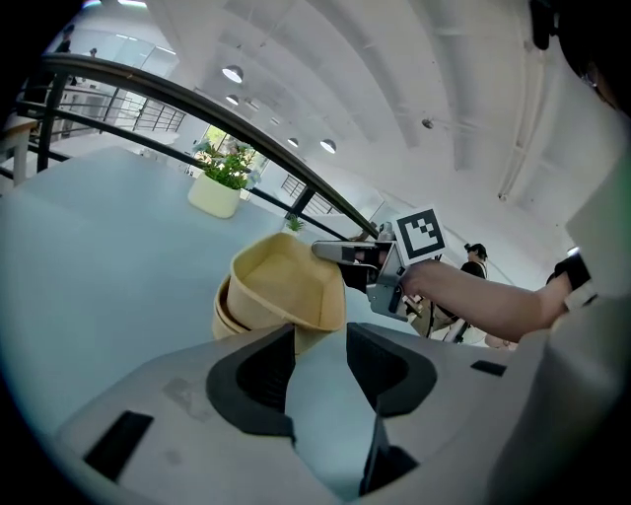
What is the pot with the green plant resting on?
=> The plant pot is on the light blue table.
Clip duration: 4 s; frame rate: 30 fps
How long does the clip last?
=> 4 s
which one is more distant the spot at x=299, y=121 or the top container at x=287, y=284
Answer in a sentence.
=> Comparing how far the spot at x=299, y=121 and the top container at x=287, y=284 are from the camera, the farther is the spot at x=299, y=121.
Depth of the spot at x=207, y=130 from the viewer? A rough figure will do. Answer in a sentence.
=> The depth of the spot at x=207, y=130 is 11 feet.
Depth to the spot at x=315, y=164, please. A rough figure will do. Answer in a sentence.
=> The depth of the spot at x=315, y=164 is 18 feet.
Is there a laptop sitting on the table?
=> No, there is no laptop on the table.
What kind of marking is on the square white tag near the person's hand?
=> A black-and-white blocky square code
